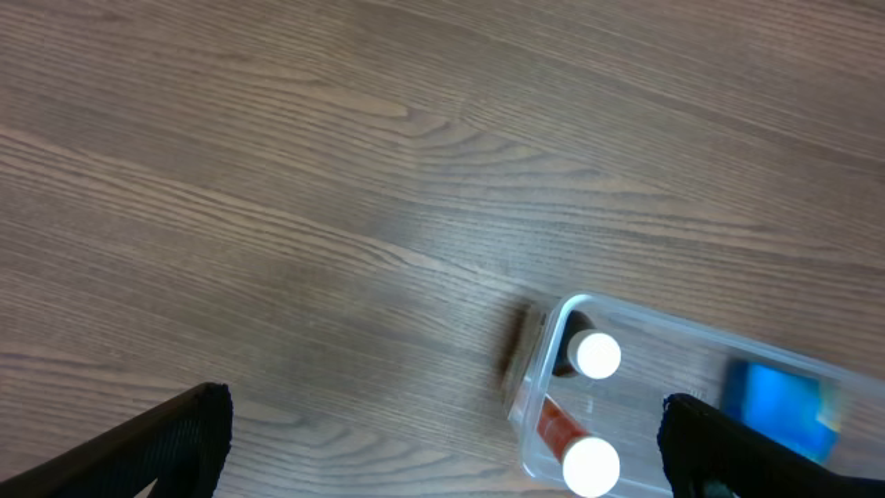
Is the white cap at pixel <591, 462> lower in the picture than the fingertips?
yes
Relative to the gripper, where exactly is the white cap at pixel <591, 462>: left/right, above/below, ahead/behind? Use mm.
87 right, then 155 down, then 110 forward
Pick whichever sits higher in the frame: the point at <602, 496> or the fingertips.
the fingertips
